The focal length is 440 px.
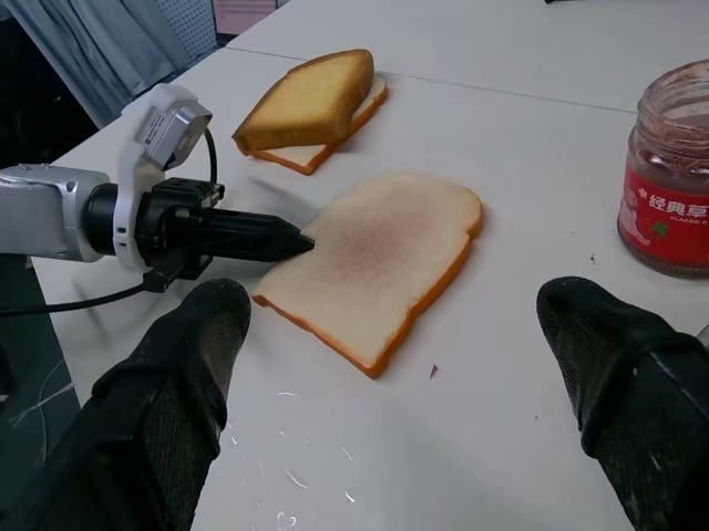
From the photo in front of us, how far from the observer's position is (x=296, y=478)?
7.97 inches

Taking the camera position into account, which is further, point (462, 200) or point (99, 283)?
point (99, 283)

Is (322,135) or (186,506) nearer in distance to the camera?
(186,506)

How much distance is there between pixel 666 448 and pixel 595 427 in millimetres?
17

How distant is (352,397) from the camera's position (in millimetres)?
219

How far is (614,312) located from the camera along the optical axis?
76 millimetres

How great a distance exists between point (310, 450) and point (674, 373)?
17.8cm

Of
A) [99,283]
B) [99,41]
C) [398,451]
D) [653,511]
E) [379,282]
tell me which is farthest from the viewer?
[99,41]

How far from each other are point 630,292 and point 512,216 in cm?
7.8

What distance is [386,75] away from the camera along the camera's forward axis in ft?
1.441

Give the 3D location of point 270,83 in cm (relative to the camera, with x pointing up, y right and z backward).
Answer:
(22.2, -9.7, -52.7)

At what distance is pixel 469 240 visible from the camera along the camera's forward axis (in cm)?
24.8

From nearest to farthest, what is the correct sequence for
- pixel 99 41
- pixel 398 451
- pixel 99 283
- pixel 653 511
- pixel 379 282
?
pixel 653 511 → pixel 398 451 → pixel 379 282 → pixel 99 283 → pixel 99 41

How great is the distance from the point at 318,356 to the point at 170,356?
17.8 centimetres

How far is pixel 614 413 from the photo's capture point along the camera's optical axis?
73 mm

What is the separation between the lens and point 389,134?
0.366m

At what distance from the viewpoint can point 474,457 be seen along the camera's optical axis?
0.598ft

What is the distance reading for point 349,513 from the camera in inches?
7.27

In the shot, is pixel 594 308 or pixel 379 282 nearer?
pixel 594 308

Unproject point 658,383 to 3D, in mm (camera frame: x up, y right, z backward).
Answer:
(-17, 45, -62)

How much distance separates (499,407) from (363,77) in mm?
313

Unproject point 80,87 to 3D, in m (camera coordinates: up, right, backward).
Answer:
(0.517, -0.784, -1.246)

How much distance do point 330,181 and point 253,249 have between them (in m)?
0.101
